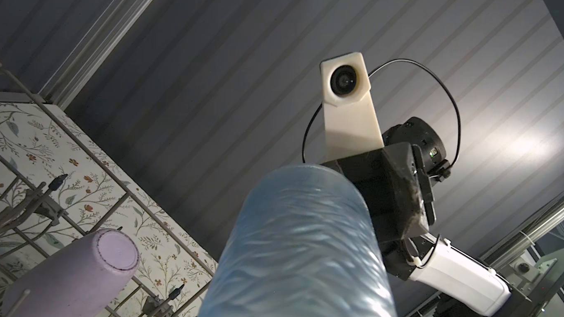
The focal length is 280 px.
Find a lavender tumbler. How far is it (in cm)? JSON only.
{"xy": [83, 277], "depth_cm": 25.8}
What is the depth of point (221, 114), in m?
0.656
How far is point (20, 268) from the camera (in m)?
0.343
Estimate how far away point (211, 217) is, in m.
0.721
